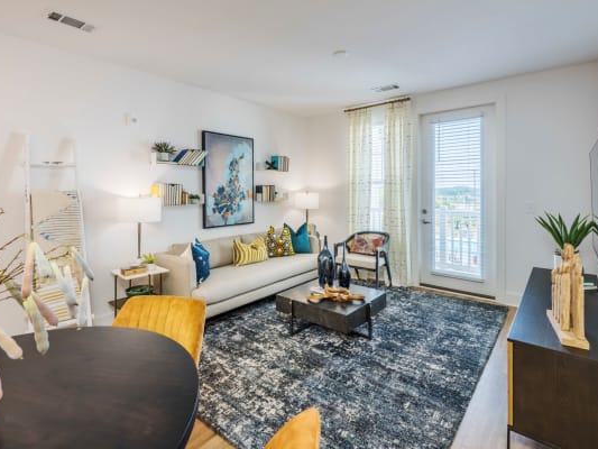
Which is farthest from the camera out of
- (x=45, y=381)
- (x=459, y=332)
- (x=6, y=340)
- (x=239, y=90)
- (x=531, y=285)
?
(x=239, y=90)

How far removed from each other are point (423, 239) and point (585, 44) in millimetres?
2587

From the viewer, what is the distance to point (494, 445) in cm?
187

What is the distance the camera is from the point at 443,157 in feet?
15.1

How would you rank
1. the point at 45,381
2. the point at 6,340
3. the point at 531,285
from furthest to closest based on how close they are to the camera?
the point at 531,285
the point at 45,381
the point at 6,340

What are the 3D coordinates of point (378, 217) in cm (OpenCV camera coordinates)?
(117, -11, 519)

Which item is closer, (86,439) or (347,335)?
(86,439)

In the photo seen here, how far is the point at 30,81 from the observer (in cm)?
287

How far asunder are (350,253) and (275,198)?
1.38m

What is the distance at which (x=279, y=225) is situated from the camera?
5551 mm

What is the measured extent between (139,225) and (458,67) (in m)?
3.73

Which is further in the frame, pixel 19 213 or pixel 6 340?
pixel 19 213

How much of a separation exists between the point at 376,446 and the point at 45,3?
11.3 ft

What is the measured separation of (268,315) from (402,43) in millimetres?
2891

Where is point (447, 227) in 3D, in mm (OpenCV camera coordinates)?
(1938, 37, 4632)

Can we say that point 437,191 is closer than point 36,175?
No

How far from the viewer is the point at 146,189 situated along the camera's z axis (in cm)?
373

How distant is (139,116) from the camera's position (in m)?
3.63

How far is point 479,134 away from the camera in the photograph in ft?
14.2

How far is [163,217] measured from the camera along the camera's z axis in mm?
3894

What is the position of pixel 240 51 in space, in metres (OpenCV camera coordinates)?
(-0.53, -1.58, 3.16)

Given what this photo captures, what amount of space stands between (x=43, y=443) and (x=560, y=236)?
3.21 m

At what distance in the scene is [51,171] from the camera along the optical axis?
302 cm
